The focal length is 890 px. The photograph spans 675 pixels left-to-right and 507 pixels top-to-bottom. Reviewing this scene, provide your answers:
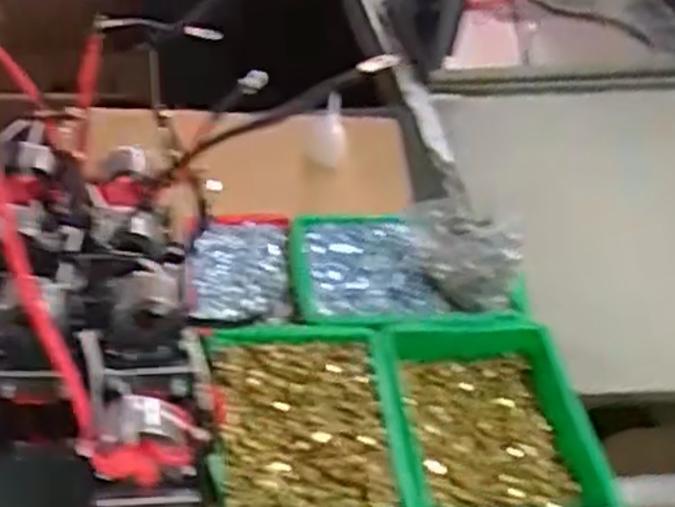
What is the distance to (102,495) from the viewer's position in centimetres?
69.6

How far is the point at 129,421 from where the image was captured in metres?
0.660

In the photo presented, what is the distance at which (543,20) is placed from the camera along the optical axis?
1.782m

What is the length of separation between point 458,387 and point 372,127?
46.1cm

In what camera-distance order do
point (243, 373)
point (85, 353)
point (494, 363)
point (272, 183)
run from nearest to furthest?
point (85, 353) < point (243, 373) < point (494, 363) < point (272, 183)

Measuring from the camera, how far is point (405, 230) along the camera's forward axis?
1.067m

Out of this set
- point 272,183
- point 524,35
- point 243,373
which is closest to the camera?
point 243,373

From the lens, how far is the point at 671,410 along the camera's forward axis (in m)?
1.276

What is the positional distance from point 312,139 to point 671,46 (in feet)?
2.673

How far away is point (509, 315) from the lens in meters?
1.008

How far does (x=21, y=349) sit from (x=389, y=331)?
0.381 metres

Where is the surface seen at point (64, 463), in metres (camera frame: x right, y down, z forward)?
(-0.268, 0.208, 0.837)

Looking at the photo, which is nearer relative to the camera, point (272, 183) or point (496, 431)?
point (496, 431)

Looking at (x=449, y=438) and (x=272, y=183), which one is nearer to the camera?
(x=449, y=438)

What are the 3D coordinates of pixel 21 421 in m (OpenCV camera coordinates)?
(-0.313, 0.168, 0.838)

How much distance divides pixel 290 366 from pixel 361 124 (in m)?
0.489

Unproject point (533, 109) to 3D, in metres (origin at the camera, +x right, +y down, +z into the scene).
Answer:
(0.320, -0.242, 1.623)

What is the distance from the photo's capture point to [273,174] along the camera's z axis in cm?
124.9

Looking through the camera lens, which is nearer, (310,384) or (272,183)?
(310,384)

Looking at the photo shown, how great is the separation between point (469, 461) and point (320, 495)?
0.558ft

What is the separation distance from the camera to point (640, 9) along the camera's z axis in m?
1.817

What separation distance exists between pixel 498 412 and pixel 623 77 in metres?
0.931

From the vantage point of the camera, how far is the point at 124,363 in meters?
0.808
